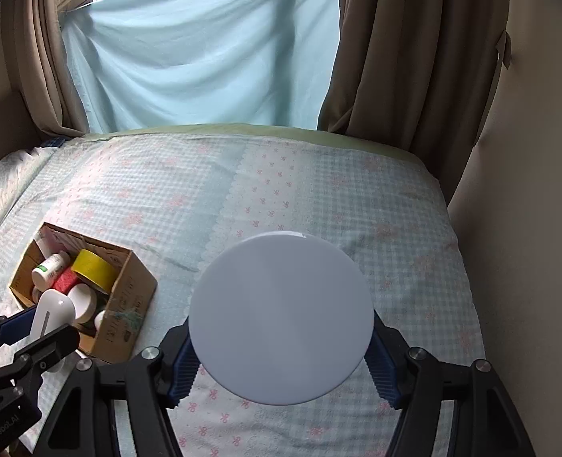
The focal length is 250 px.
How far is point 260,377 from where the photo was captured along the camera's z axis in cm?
6.9

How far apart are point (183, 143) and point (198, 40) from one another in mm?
447

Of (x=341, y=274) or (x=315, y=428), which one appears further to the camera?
(x=315, y=428)

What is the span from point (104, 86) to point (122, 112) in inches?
7.32

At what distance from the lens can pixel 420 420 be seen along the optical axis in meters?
0.04

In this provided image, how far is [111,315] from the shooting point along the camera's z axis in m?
0.25

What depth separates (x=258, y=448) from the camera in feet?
0.72

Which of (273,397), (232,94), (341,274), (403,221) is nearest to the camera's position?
(273,397)

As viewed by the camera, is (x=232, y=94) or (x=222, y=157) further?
(x=232, y=94)

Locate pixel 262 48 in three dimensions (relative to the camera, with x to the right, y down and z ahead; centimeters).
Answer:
(-6.5, -62.8, 68.3)

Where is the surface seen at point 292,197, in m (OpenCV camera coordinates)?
(0.024, -0.063, 0.498)

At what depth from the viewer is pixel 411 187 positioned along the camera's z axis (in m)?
0.53

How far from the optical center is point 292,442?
0.743 feet

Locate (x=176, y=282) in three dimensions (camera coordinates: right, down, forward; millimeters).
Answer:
(-177, 90, 380)

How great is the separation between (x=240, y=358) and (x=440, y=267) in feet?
1.48

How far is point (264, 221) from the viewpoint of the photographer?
1.506 feet

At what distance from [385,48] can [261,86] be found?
0.49 meters

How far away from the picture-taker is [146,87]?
2.684ft

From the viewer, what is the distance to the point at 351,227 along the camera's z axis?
0.45 m

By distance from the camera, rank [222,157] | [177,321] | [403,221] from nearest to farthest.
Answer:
[177,321]
[403,221]
[222,157]

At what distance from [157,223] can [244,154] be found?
273 millimetres

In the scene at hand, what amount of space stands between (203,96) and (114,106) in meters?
0.52

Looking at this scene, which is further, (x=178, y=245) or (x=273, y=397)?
(x=178, y=245)
